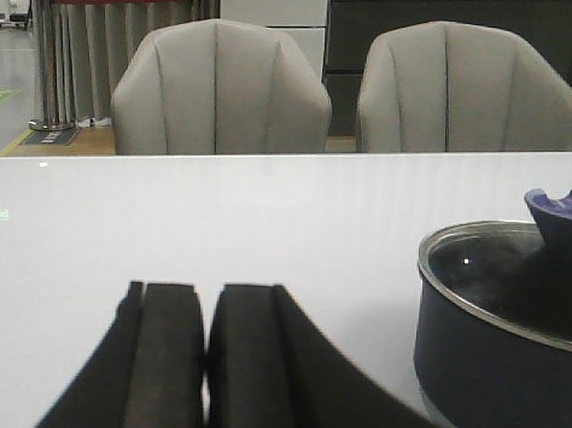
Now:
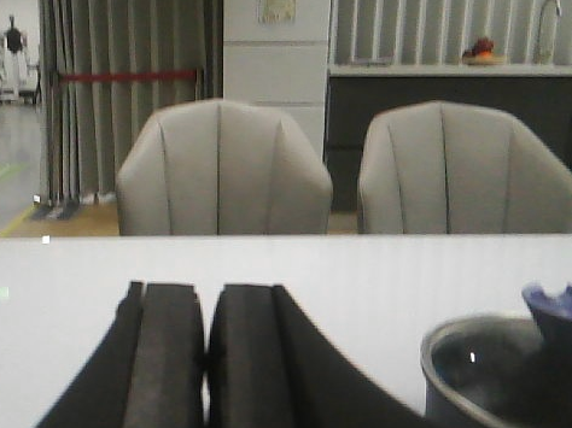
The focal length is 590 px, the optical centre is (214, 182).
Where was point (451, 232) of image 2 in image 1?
[450, 150]
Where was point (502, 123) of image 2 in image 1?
[507, 43]
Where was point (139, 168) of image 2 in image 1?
[134, 89]
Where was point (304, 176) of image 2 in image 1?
[303, 97]
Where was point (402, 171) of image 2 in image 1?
[403, 92]
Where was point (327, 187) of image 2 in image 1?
[326, 108]
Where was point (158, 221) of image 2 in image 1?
[155, 141]
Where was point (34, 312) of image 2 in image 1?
[32, 226]
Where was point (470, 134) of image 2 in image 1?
[473, 53]
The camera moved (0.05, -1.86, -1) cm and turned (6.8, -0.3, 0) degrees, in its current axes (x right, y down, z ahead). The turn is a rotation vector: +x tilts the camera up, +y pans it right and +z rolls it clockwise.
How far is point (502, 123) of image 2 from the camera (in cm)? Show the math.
Same point in image 1: (507, 43)
Lens distortion: small
Without the rotation = (507, 43) rotated by (-6.8, 0.3, 0) degrees = (505, 115)
Disparity in y = 115 - 123 = -8 px, too small to triangulate
Depth ~ 137.0 cm
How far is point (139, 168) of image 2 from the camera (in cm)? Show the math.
Same point in image 1: (134, 89)
Lens distortion: small
Without the rotation = (134, 89) rotated by (-6.8, 0.3, 0) degrees = (138, 160)
Disparity in y = 160 - 168 = -8 px, too small to triangulate
Depth ~ 129.6 cm
